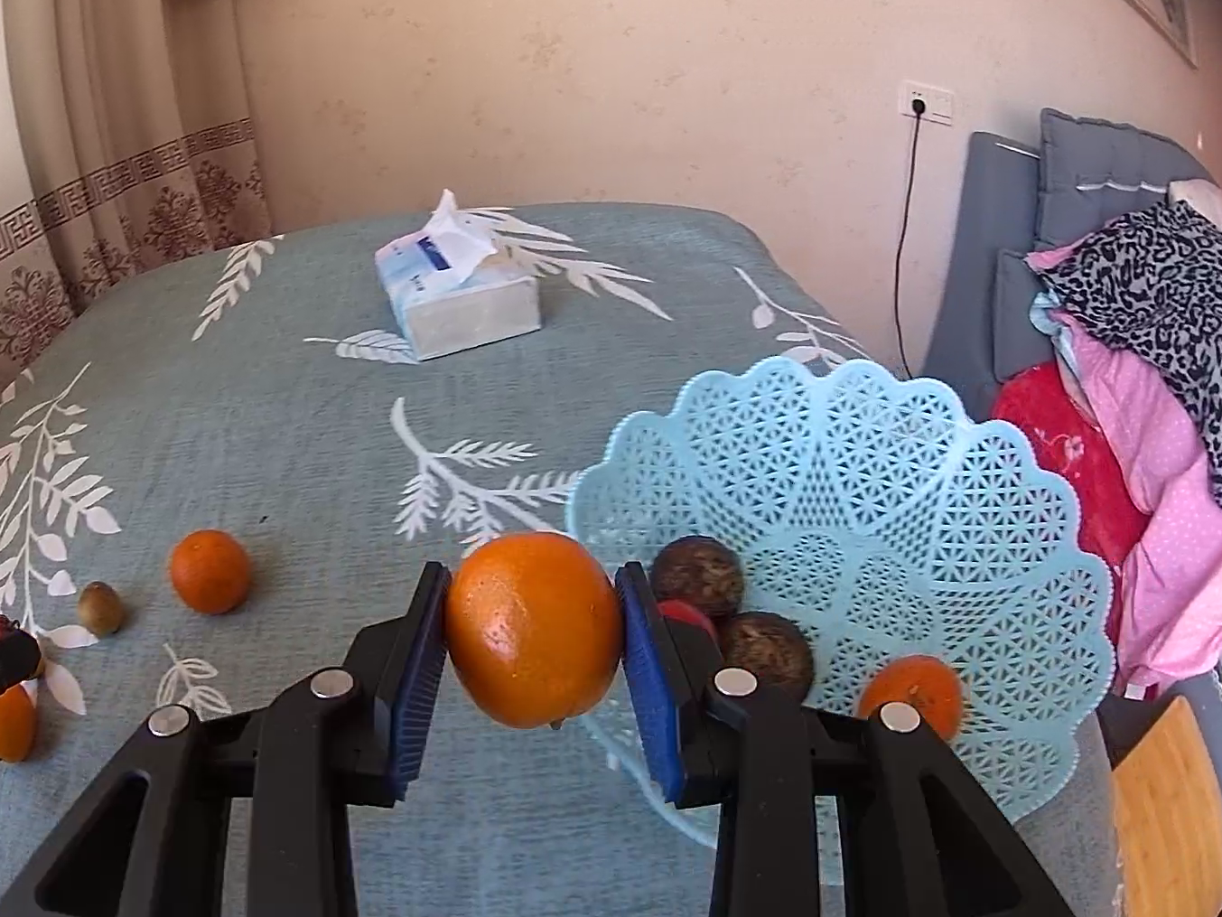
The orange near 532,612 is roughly 3 cm across.
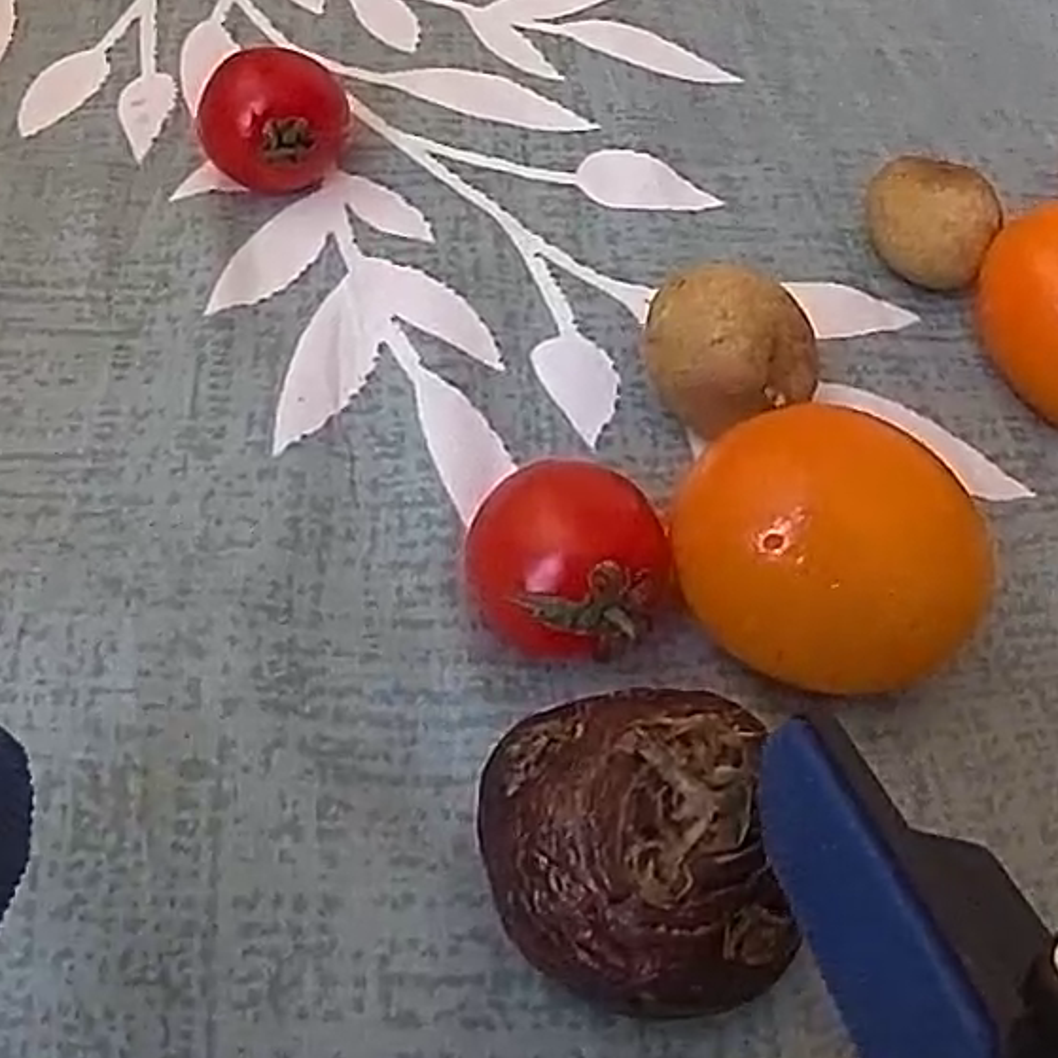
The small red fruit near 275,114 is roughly 3 cm across.
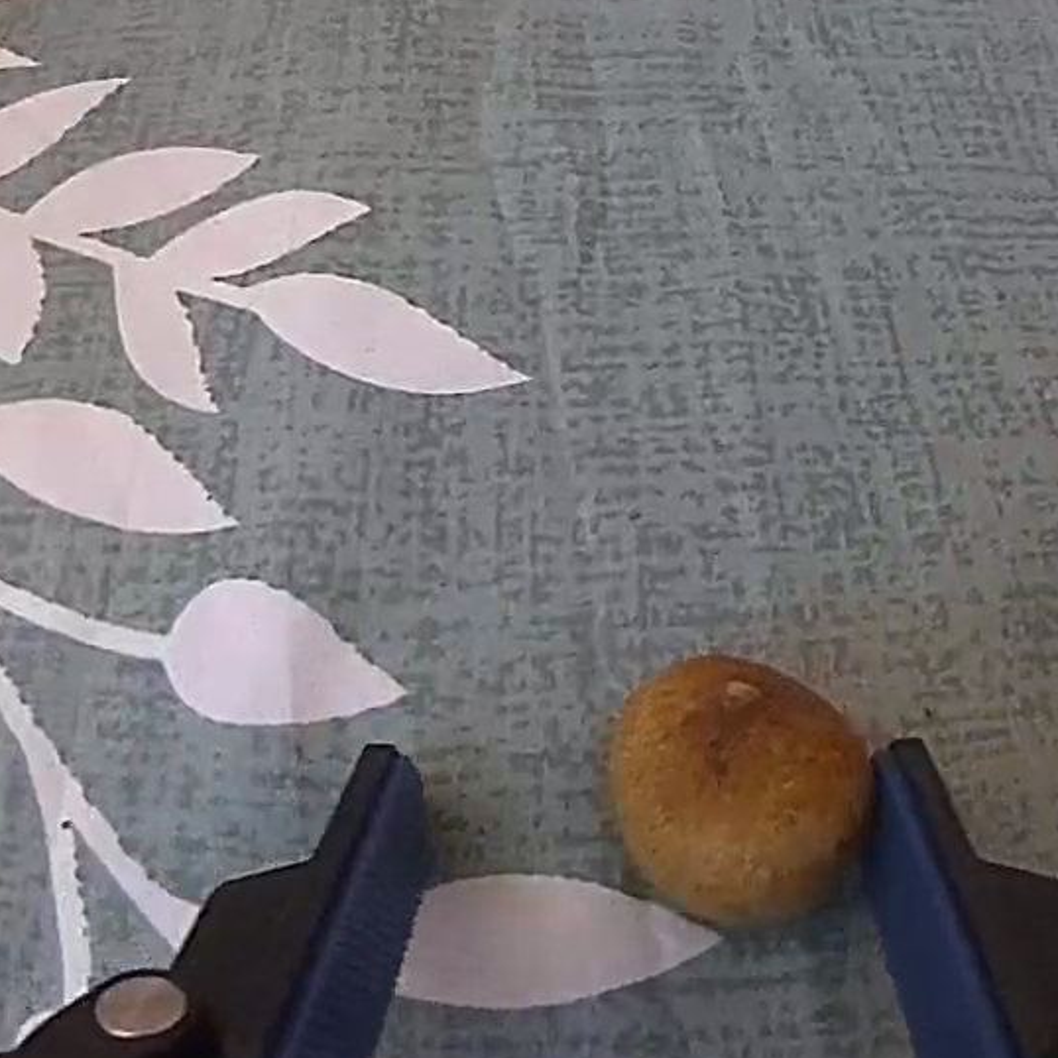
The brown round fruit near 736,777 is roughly 3 cm across.
